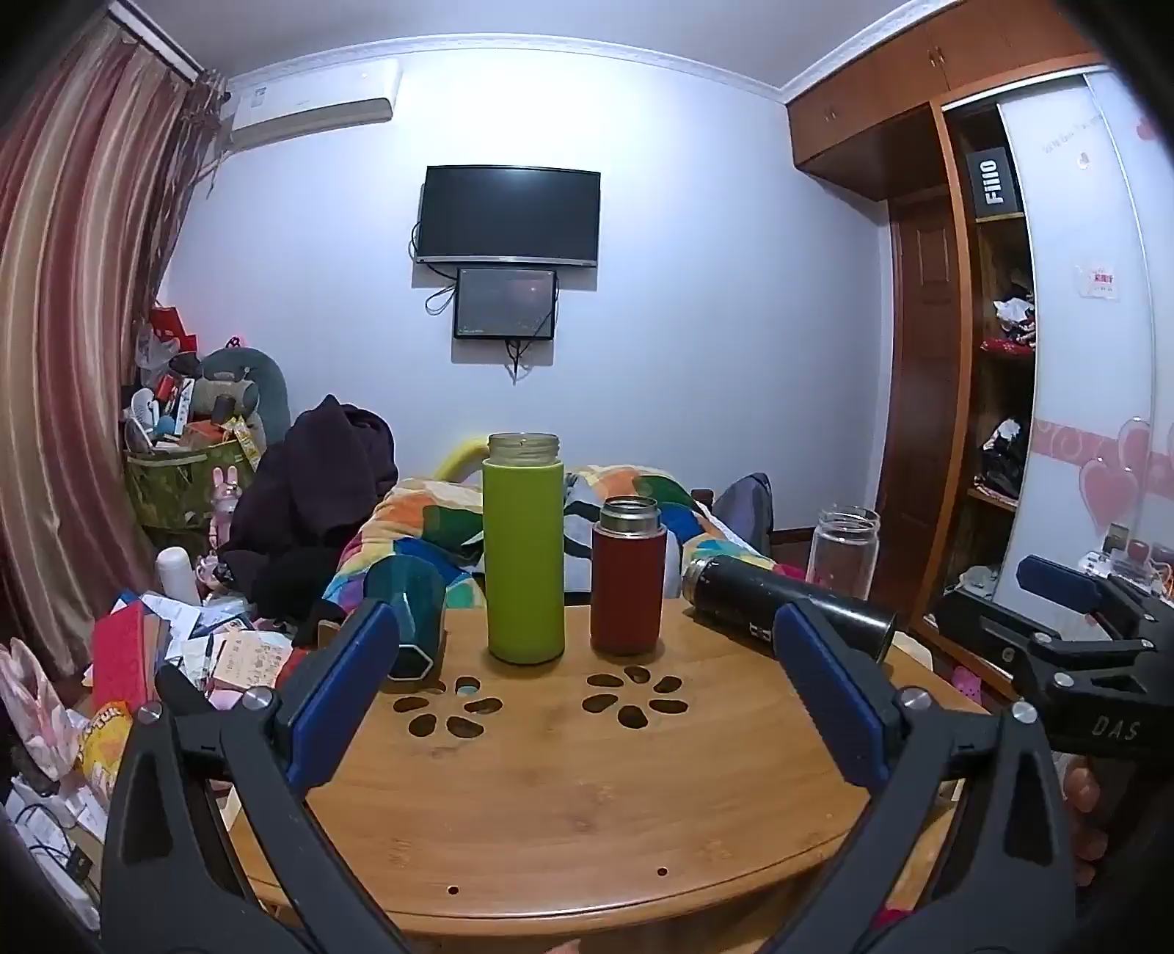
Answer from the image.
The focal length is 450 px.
To grasp the tall lime-green cup, the gripper must open about 60 mm.
The camera depth at the tall lime-green cup is 321 mm.
